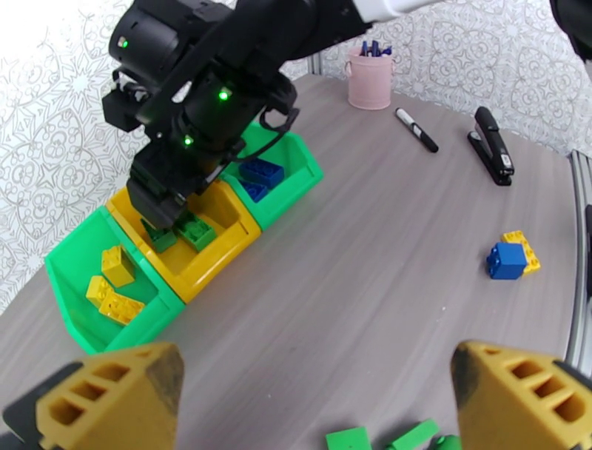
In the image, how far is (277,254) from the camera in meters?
0.363

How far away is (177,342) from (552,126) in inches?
31.73

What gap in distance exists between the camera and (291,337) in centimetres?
28.8

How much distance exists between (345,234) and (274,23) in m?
0.277

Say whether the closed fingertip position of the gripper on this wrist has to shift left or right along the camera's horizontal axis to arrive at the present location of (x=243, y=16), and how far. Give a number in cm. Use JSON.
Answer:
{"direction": "left", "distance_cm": 3.8}

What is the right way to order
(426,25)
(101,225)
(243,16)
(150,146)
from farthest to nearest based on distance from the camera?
(426,25)
(101,225)
(150,146)
(243,16)

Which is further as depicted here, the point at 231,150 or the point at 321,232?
the point at 321,232

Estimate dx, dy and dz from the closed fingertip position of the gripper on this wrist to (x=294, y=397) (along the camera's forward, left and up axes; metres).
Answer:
(0.154, 0.016, -0.117)

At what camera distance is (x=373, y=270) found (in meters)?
0.337

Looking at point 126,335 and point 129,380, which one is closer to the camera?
point 129,380

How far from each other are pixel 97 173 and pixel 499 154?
0.681 metres

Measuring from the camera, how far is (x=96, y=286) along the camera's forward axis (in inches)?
11.79

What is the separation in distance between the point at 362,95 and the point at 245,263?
417mm

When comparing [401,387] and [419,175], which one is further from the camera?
[419,175]

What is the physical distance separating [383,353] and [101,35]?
23.49 inches

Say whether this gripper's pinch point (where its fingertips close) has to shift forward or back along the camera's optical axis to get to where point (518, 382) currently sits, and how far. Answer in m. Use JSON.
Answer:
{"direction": "back", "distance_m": 0.035}

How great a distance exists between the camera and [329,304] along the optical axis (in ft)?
1.023

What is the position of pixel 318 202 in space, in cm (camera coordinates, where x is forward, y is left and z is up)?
(41.9, -1.2, 1.8)

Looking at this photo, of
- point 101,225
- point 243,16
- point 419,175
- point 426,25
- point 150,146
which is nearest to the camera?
point 243,16

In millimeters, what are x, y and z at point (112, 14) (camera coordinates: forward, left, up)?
(333, 326, 331)

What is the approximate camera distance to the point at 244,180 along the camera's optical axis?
0.463 m

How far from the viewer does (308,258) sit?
356mm

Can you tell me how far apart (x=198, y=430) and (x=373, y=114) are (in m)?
0.593

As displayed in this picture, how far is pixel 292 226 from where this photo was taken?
392mm

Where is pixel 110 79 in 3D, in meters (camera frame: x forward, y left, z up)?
(0.398, 0.339, 0.231)

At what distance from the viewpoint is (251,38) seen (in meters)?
0.144

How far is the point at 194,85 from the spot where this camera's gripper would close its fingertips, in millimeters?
190
